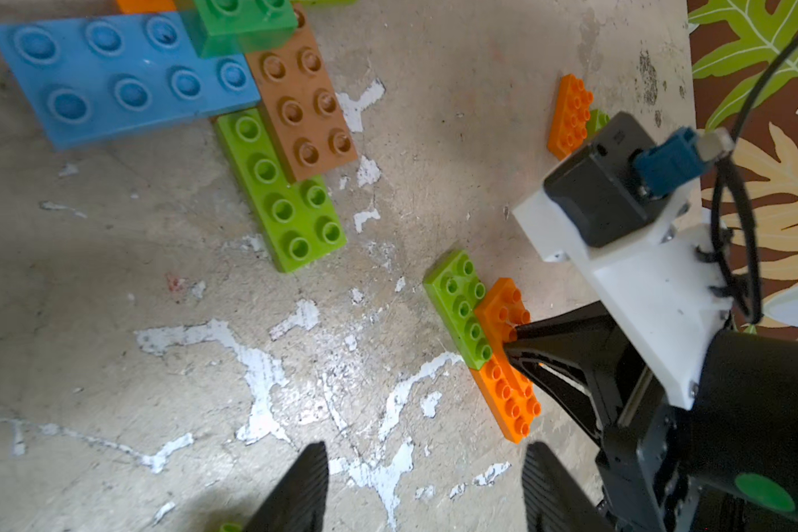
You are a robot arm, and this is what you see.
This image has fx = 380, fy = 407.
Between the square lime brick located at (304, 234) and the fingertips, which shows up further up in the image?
The square lime brick located at (304, 234).
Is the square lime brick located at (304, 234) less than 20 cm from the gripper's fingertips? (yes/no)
Yes.
